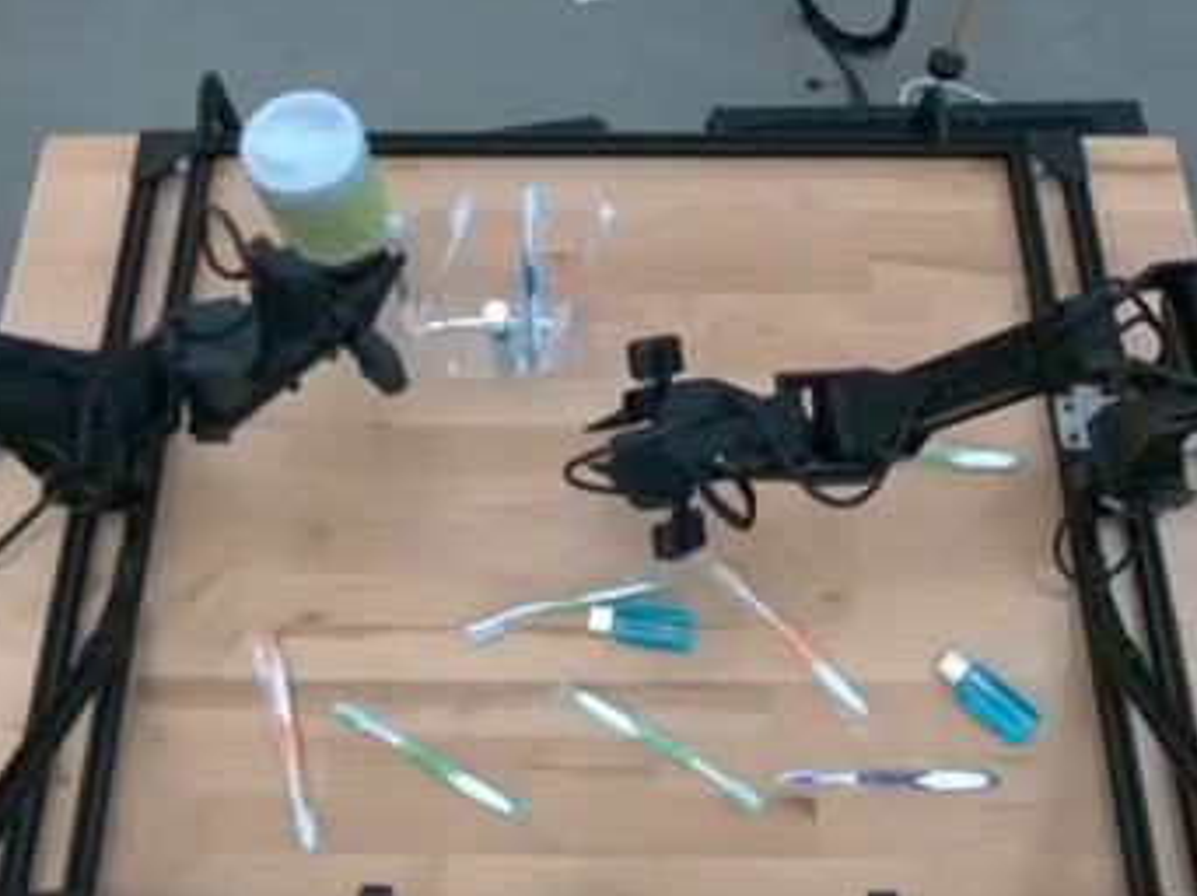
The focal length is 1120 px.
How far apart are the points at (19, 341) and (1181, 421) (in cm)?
83.4
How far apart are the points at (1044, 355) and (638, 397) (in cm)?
31.6
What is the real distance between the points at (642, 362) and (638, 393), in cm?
3.0
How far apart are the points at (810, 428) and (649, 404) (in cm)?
14.3
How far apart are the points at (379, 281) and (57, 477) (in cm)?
30.8
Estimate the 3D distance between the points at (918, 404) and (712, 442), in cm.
14.4
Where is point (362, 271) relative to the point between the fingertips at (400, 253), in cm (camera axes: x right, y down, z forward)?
-2.9, 1.6, -2.3
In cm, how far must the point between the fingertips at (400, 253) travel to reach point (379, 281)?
4.1
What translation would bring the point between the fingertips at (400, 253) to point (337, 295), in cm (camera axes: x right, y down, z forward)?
-5.0, 3.7, -2.2
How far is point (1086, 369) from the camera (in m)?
0.679
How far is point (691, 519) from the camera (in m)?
0.907
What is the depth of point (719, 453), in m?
0.765
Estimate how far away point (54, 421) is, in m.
0.893
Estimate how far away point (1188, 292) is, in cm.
69.3
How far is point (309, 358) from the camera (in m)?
0.899
